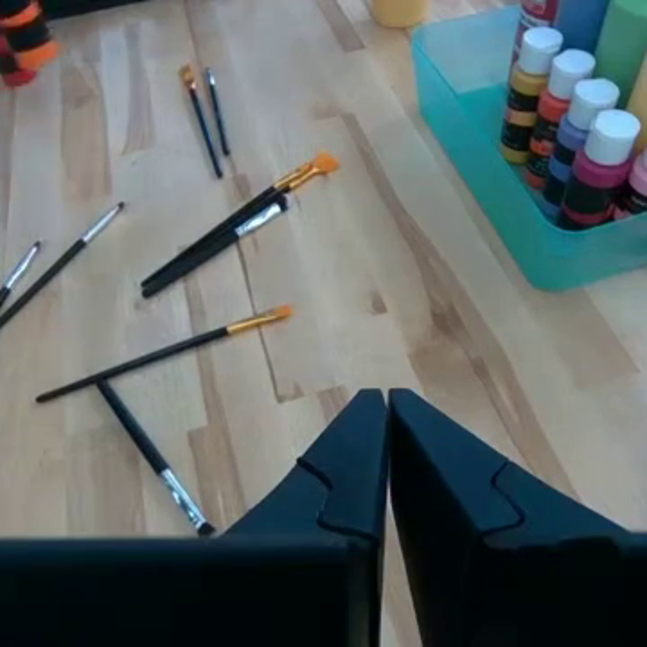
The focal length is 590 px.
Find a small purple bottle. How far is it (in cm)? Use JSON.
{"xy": [593, 92], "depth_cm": 35.9}
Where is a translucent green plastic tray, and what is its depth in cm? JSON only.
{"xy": [567, 259], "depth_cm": 36.2}
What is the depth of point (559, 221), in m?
0.41
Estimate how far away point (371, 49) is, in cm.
58.1
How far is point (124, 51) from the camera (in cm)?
61.2
